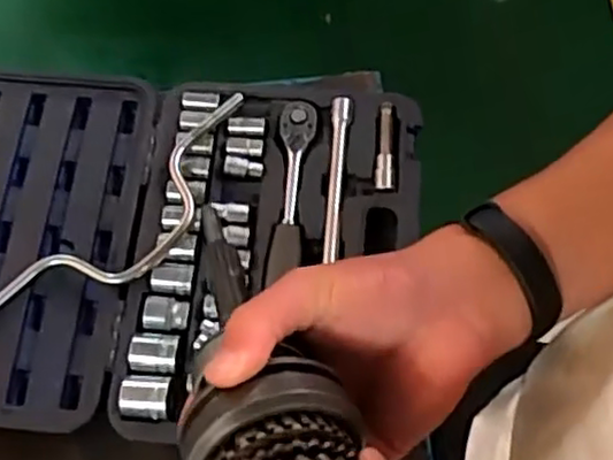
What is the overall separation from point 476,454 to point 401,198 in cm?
31.1

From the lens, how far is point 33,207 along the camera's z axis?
797 mm

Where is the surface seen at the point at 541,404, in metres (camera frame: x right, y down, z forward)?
(0.110, 0.082, 0.365)

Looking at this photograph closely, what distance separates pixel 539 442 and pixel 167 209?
500 millimetres

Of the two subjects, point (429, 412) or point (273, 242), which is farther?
point (273, 242)

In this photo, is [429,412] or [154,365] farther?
[154,365]

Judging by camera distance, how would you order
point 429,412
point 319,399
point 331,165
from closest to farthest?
point 319,399
point 429,412
point 331,165

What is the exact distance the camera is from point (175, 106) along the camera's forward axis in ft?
2.67

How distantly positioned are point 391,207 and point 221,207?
0.17 metres

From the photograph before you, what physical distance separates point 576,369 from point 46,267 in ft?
1.76

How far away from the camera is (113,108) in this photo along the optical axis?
33.00 inches

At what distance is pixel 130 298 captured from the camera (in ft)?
2.41

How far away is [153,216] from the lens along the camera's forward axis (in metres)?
0.77

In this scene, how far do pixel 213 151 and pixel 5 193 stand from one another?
224 millimetres

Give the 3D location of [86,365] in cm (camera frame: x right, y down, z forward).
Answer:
(-20.2, 12.4, 70.8)

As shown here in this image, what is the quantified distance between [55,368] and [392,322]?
0.51 meters

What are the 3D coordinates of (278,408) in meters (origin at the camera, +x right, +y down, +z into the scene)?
(-0.010, 0.064, 0.276)

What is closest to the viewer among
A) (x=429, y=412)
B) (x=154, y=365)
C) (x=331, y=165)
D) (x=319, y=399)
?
(x=319, y=399)

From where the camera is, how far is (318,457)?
0.27 metres

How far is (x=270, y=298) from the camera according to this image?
0.30 m

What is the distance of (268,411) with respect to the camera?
0.28 metres

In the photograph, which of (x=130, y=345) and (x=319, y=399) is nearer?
(x=319, y=399)

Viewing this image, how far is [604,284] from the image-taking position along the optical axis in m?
0.36
